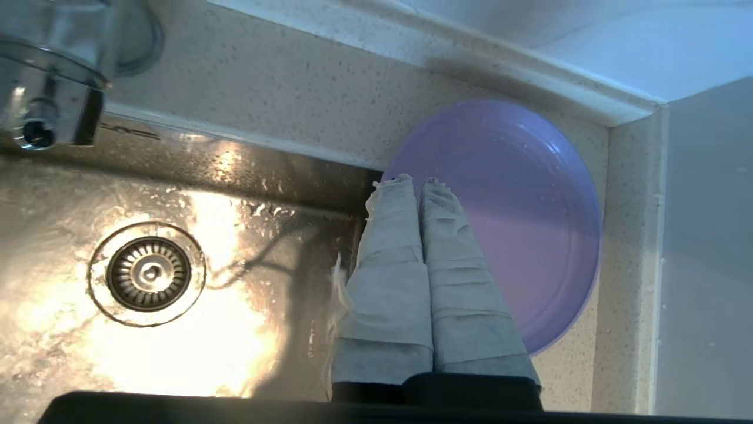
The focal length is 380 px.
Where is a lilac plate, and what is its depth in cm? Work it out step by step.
Position in the image: (518, 194)
Opposite edges: (437, 114), (589, 295)
Apparent span = √((589 − 437)² + (295 − 114)²) = 236 px
Physical span ≈ 18.9 cm
Distance from the camera = focal length × physical span / apparent span = 380 × 18.9 / 236 = 30.4 cm
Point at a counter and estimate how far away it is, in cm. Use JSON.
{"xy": [294, 95], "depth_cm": 27.9}
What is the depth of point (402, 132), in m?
0.30
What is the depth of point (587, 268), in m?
0.31
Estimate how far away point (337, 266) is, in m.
0.51
